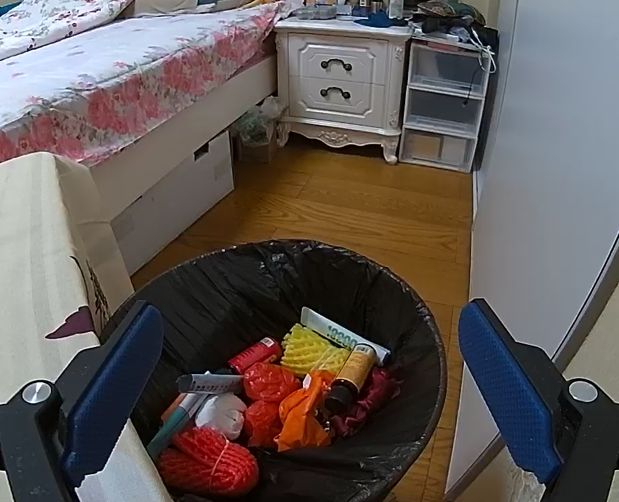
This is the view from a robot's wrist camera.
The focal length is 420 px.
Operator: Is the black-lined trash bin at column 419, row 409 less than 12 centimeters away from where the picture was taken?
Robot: No.
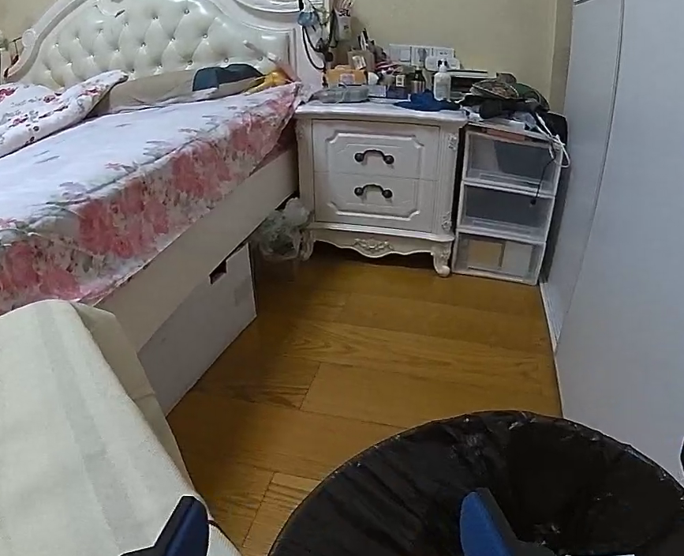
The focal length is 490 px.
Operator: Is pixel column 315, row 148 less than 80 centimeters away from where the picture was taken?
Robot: No.
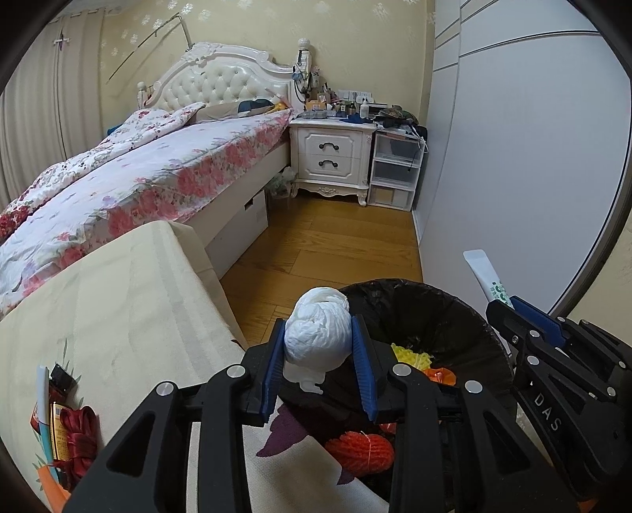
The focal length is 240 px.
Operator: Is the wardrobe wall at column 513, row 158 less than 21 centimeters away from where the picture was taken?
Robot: No.
